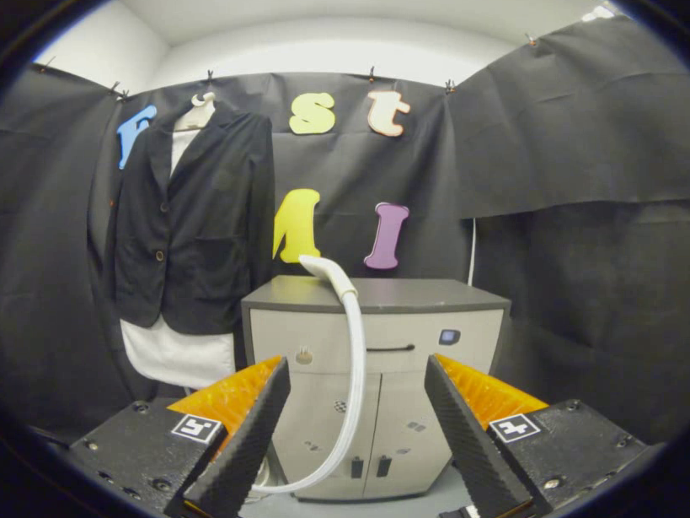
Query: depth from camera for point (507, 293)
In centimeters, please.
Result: 90.3
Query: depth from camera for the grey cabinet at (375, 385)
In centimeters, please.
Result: 53.0
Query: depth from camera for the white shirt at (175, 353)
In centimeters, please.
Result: 53.5
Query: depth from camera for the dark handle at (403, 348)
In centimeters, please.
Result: 51.1
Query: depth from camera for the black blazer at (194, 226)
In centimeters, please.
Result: 54.8
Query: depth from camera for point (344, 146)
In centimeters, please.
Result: 104.2
